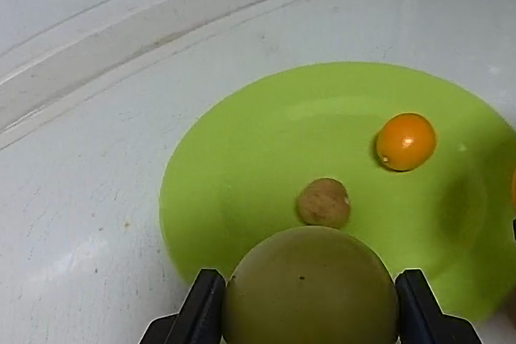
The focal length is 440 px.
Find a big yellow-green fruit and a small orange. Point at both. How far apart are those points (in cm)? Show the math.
Big yellow-green fruit: at (312, 299), depth ≈ 9.4 cm
Small orange: at (407, 139), depth ≈ 24.7 cm
Gap across the image ≈ 7.2 cm
Depth gap = 24.7 - 9.4 = 15.3 cm
Total distance = √(gap across the image² + depth gap²) = √(7.2² + 15.3²) = 16.9 cm
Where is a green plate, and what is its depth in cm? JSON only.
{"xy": [237, 174], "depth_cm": 26.4}
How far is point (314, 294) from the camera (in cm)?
9.5
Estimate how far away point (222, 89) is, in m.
0.345
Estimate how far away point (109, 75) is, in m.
0.376
